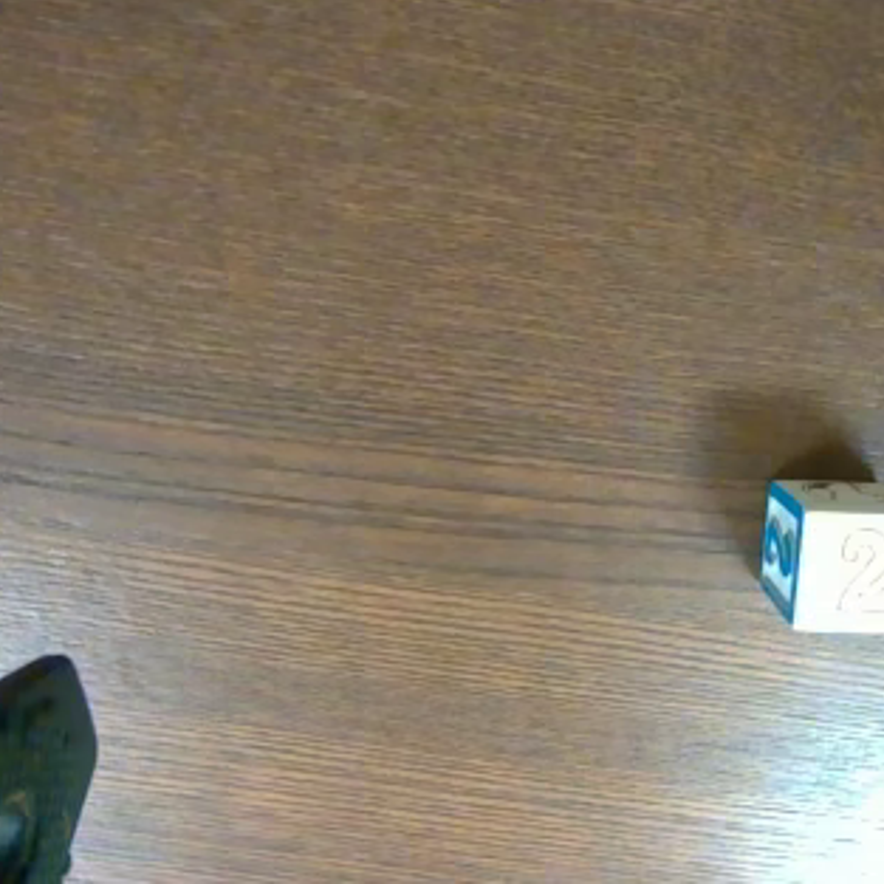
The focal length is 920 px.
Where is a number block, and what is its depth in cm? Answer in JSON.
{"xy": [843, 557], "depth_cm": 21.1}
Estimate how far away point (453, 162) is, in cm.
22.6
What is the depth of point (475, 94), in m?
0.224
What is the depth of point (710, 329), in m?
0.234
